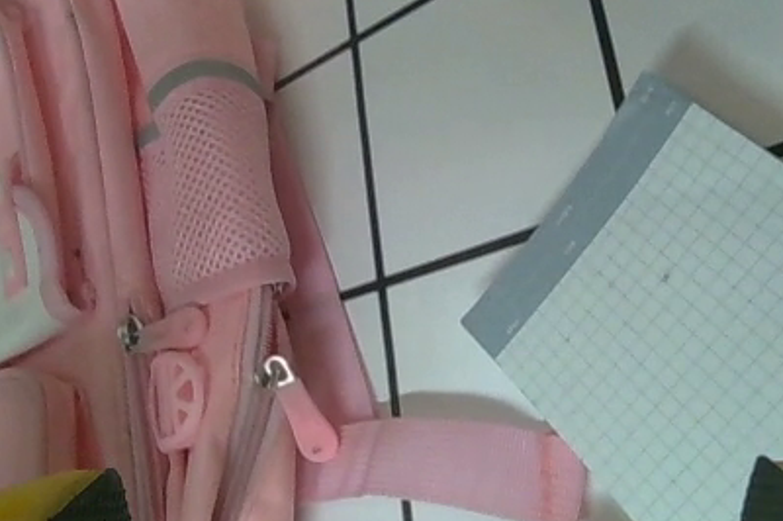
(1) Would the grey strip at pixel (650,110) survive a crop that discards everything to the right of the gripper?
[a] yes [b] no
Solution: b
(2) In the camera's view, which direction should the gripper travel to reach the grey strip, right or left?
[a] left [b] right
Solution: b
